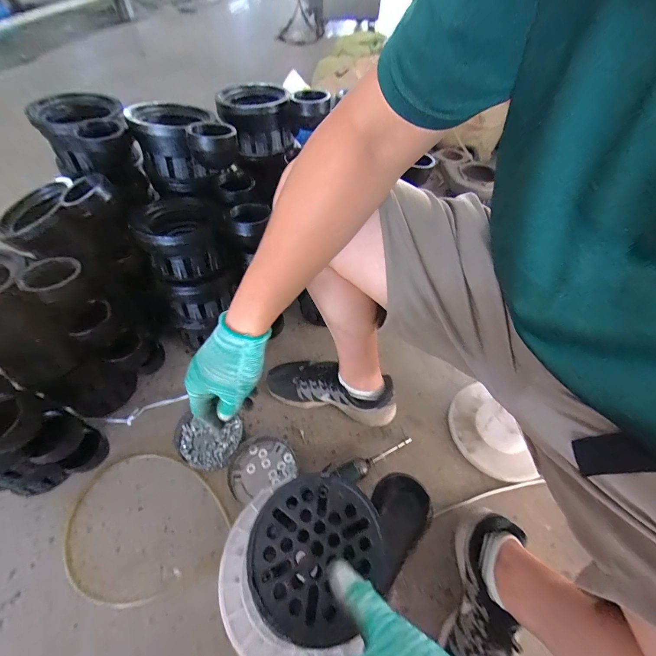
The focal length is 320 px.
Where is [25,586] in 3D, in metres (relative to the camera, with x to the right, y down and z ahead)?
(-0.490, 0.418, 0.520)

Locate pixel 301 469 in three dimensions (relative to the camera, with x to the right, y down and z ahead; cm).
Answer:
(-5.4, 28.4, 64.5)

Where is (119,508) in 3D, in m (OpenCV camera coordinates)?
(-0.383, 0.332, 0.591)

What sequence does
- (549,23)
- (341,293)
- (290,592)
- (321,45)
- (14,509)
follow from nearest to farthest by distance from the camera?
(549,23) → (290,592) → (341,293) → (14,509) → (321,45)

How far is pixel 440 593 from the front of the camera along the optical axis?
0.541 m

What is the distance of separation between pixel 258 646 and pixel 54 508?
0.485 metres

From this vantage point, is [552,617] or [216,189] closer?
[552,617]

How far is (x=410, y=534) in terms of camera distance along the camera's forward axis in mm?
370

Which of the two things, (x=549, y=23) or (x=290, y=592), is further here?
(x=290, y=592)

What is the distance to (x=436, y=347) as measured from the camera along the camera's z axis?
479 mm

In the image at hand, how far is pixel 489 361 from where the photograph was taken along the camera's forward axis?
0.404 metres

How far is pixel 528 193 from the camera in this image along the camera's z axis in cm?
24.6

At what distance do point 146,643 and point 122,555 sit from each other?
5.21 inches

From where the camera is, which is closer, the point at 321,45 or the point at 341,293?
the point at 341,293

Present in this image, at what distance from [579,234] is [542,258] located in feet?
0.102

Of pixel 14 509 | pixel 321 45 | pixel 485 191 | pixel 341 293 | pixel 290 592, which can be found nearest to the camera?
pixel 290 592

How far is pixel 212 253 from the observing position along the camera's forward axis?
0.562m

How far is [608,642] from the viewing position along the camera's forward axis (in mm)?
304

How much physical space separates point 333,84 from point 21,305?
1.435 metres

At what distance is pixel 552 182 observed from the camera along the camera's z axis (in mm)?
229

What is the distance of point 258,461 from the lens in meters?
0.650

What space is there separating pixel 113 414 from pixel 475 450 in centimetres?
76.6

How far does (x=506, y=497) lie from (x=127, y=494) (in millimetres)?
729
